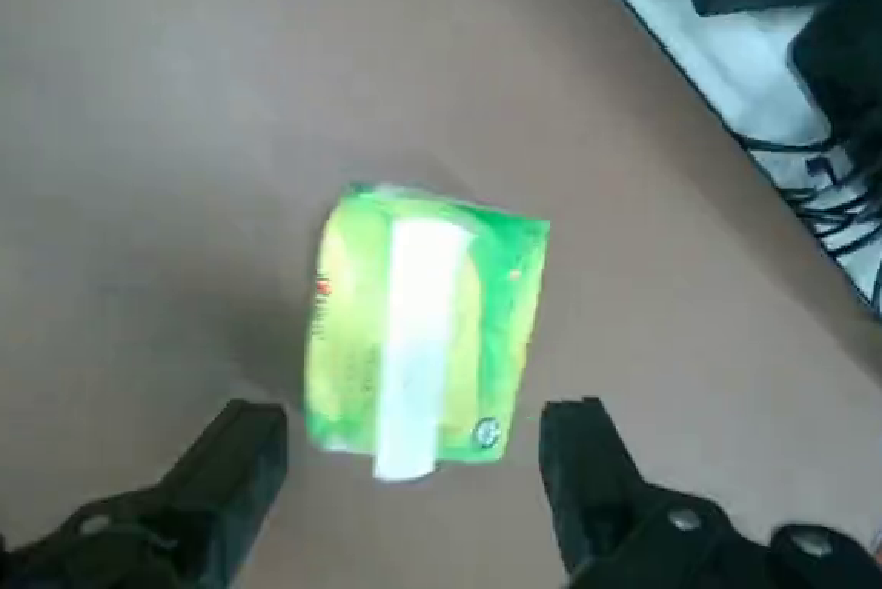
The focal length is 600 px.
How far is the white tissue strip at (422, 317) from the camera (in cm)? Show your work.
Real size ≈ 12.2 cm
Edges: (404, 479), (433, 221)
Size in the image = √((433 - 404)² + (479 - 221)²) = 260 px
Distance = focal length × real size / size in the image = 600 × 12.2 / 260 = 28.2 cm
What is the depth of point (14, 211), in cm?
27.8
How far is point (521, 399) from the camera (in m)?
0.37
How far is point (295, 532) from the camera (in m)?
0.33
